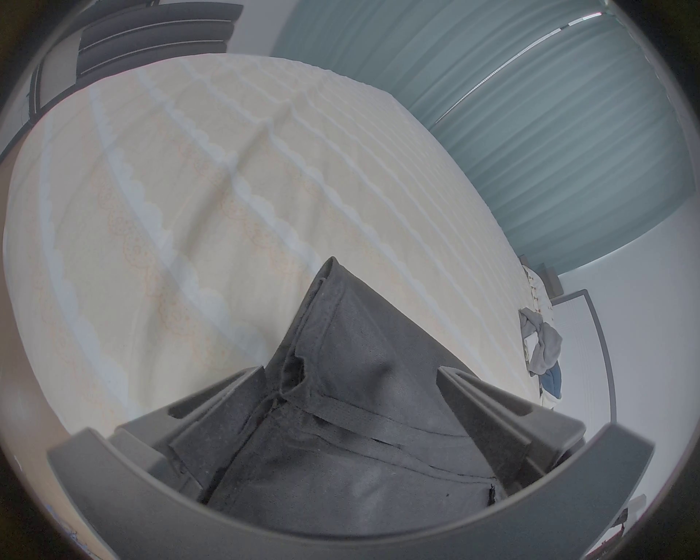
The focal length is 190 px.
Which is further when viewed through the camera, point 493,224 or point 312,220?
point 493,224

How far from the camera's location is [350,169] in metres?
0.22

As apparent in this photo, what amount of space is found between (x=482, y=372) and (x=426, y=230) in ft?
0.80

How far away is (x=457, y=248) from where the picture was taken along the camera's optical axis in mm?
334

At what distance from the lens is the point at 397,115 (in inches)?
22.86

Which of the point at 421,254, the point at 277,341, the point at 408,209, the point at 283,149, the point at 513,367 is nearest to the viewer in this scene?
the point at 277,341

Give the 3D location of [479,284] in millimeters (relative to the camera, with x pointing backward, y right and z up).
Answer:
(-340, 268, -9)

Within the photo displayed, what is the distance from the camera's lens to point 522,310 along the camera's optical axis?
531 millimetres

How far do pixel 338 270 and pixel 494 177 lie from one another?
1.58 metres

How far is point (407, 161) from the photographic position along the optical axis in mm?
362

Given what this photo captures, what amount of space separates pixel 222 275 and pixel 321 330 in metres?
0.07

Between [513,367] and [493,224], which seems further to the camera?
[493,224]

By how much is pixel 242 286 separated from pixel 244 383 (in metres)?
0.06

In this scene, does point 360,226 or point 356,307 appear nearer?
point 356,307

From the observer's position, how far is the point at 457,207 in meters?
0.46

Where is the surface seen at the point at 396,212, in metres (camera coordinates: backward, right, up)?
(-0.247, 0.067, 0.092)

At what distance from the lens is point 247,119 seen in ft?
0.52

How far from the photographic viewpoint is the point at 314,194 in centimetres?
17.3

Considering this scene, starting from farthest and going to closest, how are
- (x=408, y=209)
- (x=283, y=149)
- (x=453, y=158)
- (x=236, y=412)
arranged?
(x=453, y=158), (x=408, y=209), (x=283, y=149), (x=236, y=412)

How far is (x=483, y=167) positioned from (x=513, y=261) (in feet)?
2.44

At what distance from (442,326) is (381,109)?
68.4 centimetres

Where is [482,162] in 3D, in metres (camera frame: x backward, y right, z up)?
(-1.035, 0.954, 0.839)

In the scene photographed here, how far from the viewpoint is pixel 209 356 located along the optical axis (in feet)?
0.28
